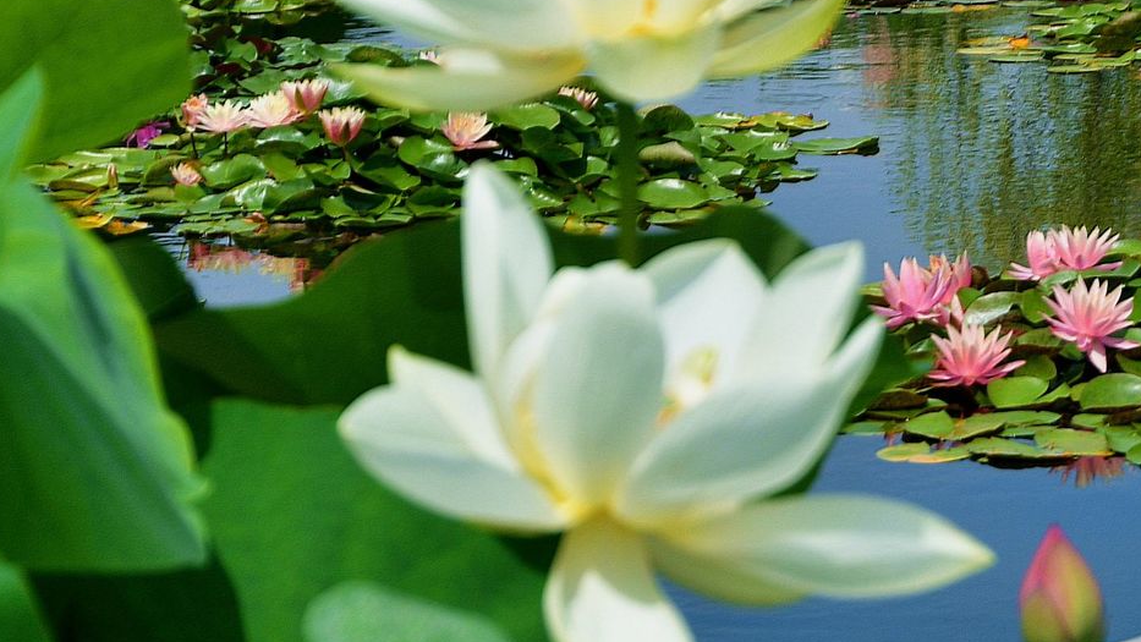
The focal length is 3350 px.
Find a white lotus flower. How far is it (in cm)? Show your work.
Pixel: (648, 439)
Edges: (391, 351), (971, 571)
Apparent span = sqrt((971 - 391)**2 + (571 - 351)**2) = 620 px
Physical span ~ 19.0 cm
Distance from the camera = focal length * physical span / apparent span = 3350 * 19.0 / 620 = 102.7 cm
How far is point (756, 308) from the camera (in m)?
1.053
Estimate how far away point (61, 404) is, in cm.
102.0
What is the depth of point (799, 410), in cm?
101.6
